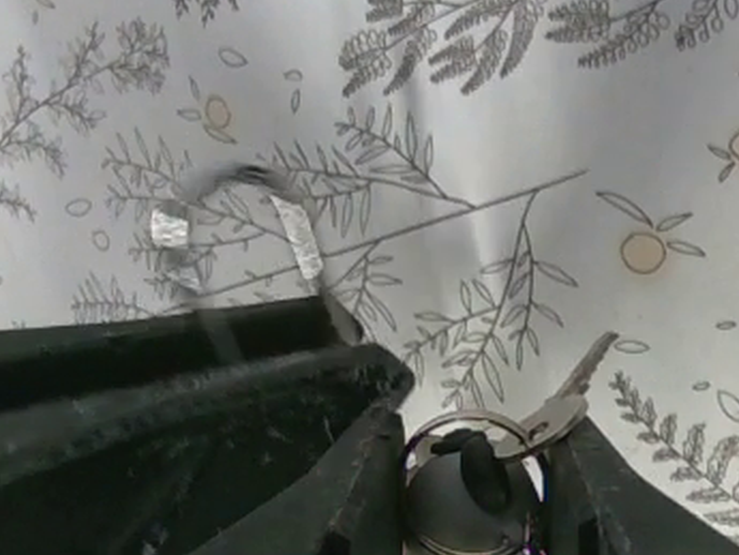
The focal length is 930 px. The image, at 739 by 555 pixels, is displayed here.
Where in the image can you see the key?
[566, 399]

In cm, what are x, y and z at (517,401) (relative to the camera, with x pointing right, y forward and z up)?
(3.2, 19.4, -2.6)

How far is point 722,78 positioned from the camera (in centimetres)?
15.0

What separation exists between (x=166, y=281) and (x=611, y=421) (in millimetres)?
127

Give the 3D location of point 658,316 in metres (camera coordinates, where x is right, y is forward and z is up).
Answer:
(0.054, 0.169, -0.007)

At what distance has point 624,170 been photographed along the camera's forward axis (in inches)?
6.49

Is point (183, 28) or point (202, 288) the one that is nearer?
point (183, 28)

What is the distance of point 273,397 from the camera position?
0.489ft

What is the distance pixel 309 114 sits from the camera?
206 mm

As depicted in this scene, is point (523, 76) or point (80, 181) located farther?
point (80, 181)

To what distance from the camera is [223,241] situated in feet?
0.769

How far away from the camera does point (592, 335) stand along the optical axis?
0.585 feet

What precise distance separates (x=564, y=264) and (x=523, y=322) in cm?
1.6

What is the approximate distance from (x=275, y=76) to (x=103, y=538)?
0.109m

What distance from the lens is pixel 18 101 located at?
26.8 cm

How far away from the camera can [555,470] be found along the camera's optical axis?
0.121 meters

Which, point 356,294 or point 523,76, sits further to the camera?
point 356,294

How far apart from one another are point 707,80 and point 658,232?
0.093ft
